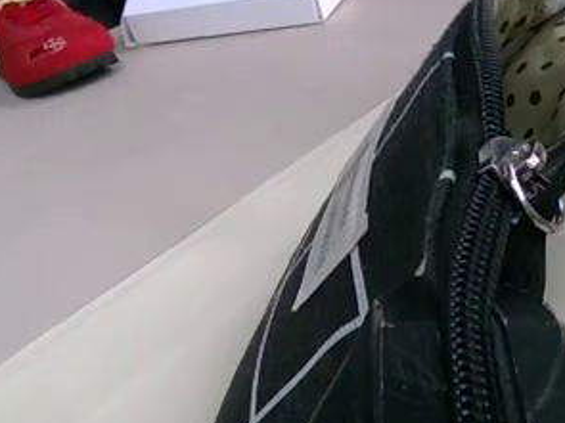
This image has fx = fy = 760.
Can you tell me which is farther away, the zipper seen at x=487, y=381 or the point at x=232, y=35?
a) the point at x=232, y=35
b) the zipper seen at x=487, y=381
=> a) the point at x=232, y=35
What's the camera depth reading for the point at x=541, y=83?
a) 15.0 cm
b) 21.4 cm
=> a) 15.0 cm
How far off is the point at x=234, y=265 from whoever took this picture?
a) 13.0 cm
b) 28.2 cm
=> b) 28.2 cm
Tell me how far it is between the point at x=257, y=330 and the zipper seen at x=487, y=381.
a) 3.6 cm
b) 15.8 cm
c) 7.5 cm
d) 1.7 cm
=> b) 15.8 cm
How far away does the point at x=142, y=263 sit from the point where this was shot?
a) 30.4 cm
b) 49.7 cm
=> a) 30.4 cm
Give the depth of the point at x=0, y=391 relative to the camera.
a) 25.0 cm
b) 13.6 cm
c) 7.3 cm
d) 4.0 cm
=> a) 25.0 cm
What's the z-distance of the point at x=171, y=247 from the camera?
a) 58.5 cm
b) 31.0 cm
=> b) 31.0 cm
What distance separates the point at x=257, y=330 from the camera?
a) 37.8 cm
b) 22.2 cm
c) 64.5 cm
=> b) 22.2 cm
